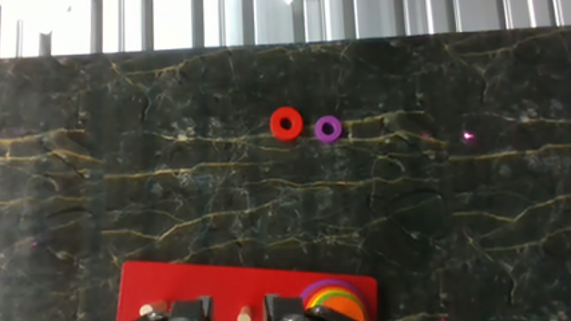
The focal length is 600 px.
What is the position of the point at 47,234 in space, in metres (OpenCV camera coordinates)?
(-0.173, 0.054, 0.432)

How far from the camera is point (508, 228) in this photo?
0.451 meters

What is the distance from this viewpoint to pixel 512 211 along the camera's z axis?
453 millimetres

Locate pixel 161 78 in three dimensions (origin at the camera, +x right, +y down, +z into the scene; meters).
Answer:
(-0.096, -0.063, 0.457)

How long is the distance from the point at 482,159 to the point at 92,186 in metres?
0.289

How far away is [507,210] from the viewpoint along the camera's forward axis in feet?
1.486

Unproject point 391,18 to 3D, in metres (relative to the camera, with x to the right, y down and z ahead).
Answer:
(0.083, -0.112, 0.477)

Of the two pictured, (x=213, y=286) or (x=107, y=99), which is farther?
(x=107, y=99)

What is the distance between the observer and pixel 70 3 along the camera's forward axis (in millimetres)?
464

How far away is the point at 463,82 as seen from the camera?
468 millimetres

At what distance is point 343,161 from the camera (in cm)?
45.3

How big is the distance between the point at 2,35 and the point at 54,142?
0.097 meters

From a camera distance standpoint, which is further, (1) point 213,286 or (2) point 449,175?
(2) point 449,175

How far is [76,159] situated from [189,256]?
0.111 meters

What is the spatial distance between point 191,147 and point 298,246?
10.8 centimetres

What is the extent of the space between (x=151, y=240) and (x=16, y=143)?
4.95 inches

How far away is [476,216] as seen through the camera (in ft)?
1.481

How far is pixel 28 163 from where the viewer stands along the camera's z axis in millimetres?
440

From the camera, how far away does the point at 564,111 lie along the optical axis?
1.537ft

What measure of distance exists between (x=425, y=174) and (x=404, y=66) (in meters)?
0.085
